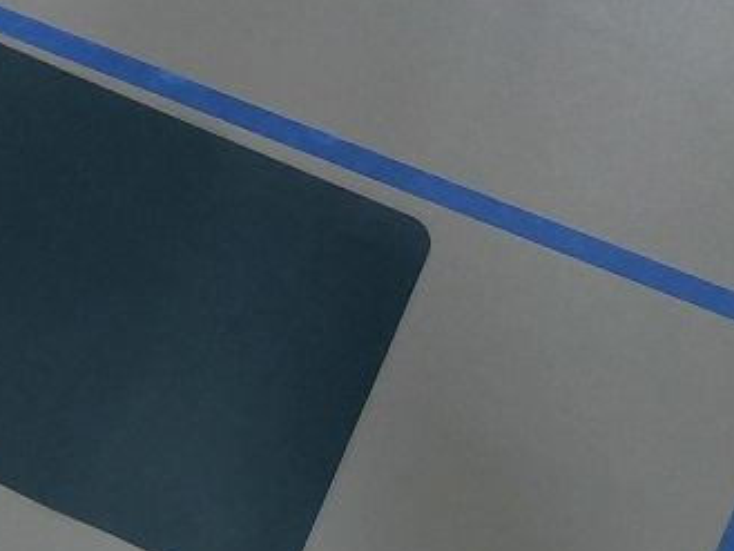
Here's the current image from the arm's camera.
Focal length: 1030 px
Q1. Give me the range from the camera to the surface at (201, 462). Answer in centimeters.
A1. 40.8 centimeters

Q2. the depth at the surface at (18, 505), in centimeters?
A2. 41.4 centimeters

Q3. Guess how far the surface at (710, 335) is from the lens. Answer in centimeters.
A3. 39.3 centimeters

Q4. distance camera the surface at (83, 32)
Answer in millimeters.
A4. 404 millimeters

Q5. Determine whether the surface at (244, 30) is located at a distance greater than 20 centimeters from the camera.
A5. yes

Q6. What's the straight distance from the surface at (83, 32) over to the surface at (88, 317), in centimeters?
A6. 11.3 centimeters

